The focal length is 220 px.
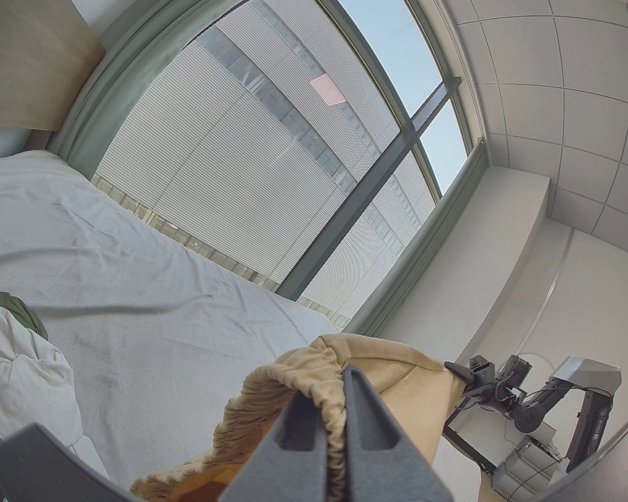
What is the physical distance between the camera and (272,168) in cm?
125.3

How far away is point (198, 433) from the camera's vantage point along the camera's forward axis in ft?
0.934

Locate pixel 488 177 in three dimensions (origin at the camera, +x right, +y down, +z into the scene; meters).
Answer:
(2.044, -0.879, 2.038)

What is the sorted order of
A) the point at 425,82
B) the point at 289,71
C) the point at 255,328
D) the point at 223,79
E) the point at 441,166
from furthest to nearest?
1. the point at 441,166
2. the point at 425,82
3. the point at 289,71
4. the point at 223,79
5. the point at 255,328

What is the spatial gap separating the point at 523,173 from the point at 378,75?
202.6cm

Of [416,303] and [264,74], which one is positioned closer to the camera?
[264,74]

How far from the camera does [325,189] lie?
1.488 meters

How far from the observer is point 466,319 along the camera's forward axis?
161.7cm

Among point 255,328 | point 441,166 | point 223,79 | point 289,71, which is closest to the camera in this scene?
point 255,328

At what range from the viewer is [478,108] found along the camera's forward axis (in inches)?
62.14

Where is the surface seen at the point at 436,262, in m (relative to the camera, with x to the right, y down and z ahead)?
(1.259, 0.114, 2.043)

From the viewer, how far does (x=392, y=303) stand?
6.451 feet

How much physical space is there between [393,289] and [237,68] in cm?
199.3

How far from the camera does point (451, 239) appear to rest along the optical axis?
2051mm

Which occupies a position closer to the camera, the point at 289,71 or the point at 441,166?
the point at 289,71

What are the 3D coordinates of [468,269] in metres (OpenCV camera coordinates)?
(1.485, 0.180, 1.801)

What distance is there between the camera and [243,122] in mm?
1067

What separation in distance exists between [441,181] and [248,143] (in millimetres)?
1931

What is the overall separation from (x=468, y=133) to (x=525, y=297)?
6.628 feet

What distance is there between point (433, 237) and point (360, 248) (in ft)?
2.764

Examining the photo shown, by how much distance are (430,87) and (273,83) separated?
1532mm

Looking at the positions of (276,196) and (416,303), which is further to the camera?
(416,303)

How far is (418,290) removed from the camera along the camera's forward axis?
6.647 feet
